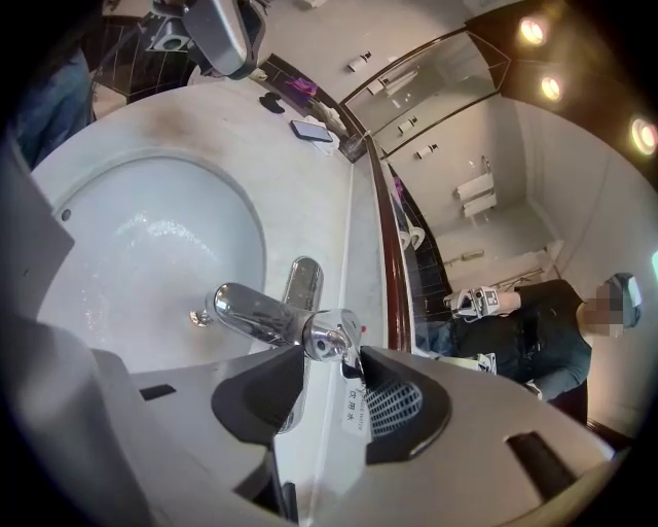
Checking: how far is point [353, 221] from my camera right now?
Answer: Approximately 0.42 meters.
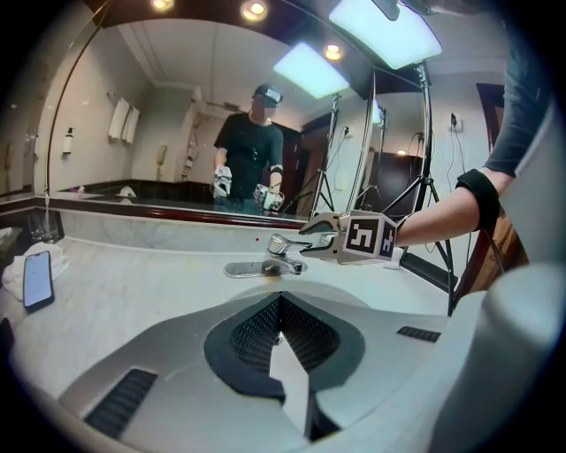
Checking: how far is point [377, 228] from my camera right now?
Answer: Approximately 0.16 meters.
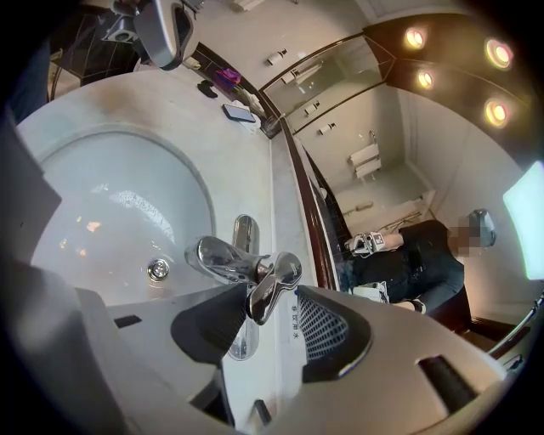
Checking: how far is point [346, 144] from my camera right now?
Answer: Approximately 1.17 meters.
